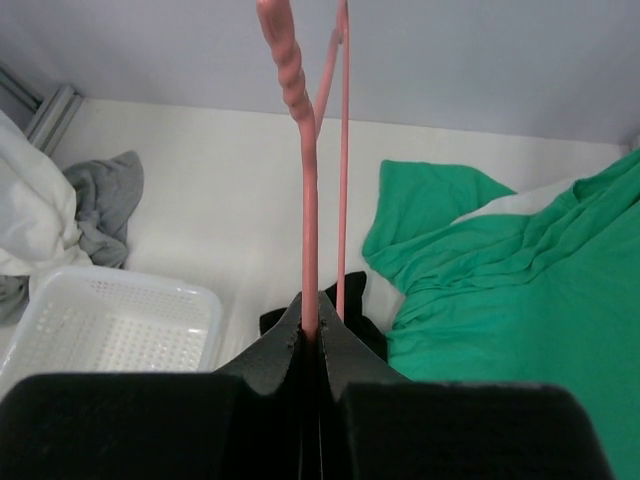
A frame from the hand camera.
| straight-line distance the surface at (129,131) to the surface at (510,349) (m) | 0.728 |
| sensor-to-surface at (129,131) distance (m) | 0.737 |
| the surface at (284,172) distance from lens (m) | 0.652 |
